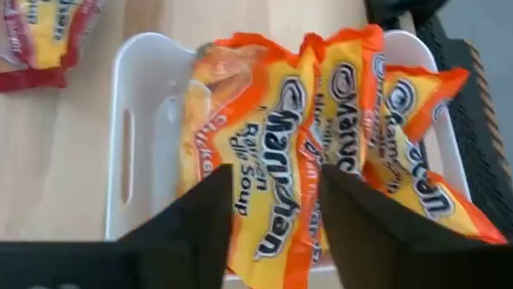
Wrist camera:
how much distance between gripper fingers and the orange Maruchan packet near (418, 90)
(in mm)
125 mm.
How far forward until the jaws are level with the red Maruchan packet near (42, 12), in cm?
14.4 cm.
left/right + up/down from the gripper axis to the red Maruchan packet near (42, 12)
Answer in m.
Left by 0.156 m, up by 0.051 m.
